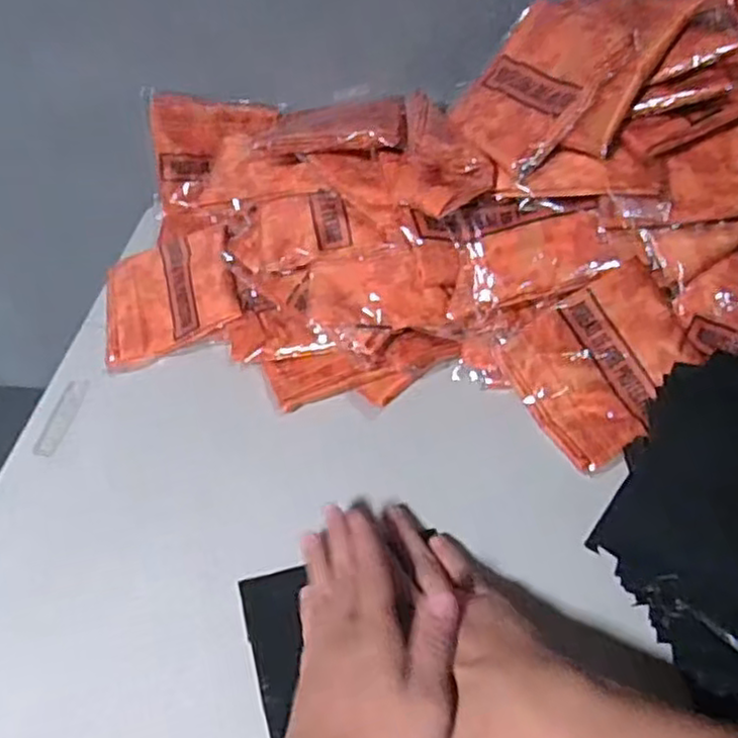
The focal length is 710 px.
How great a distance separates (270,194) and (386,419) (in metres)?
0.21

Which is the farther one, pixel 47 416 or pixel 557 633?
pixel 47 416

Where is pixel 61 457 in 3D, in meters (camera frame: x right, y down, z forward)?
(-0.238, 0.068, 0.549)

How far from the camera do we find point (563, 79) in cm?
50.7

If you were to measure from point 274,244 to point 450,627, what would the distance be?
33.1 cm

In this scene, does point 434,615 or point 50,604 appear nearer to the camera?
point 434,615

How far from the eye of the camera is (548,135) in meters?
0.49

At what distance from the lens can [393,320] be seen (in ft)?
1.78

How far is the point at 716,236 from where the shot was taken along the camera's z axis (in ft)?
1.72

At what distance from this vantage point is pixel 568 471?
50.8 cm

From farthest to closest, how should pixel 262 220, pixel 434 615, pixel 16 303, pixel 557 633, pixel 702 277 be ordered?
pixel 16 303
pixel 262 220
pixel 702 277
pixel 557 633
pixel 434 615

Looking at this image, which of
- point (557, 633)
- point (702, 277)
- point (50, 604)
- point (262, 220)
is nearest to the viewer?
point (557, 633)

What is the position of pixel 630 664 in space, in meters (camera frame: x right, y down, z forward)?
(0.151, 0.171, 0.411)

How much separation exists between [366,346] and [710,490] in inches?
10.24

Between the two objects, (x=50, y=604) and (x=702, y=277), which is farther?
(x=702, y=277)

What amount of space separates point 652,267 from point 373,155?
0.23 meters

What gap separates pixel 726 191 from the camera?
503 mm

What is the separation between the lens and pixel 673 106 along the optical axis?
1.579ft

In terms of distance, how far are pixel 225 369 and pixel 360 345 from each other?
11.4cm

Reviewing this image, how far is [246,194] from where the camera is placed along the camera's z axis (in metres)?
0.60

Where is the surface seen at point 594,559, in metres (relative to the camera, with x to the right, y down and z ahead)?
(0.139, 0.117, 0.437)

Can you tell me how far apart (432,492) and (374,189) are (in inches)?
9.53

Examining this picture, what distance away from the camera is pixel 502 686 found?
35.8 centimetres
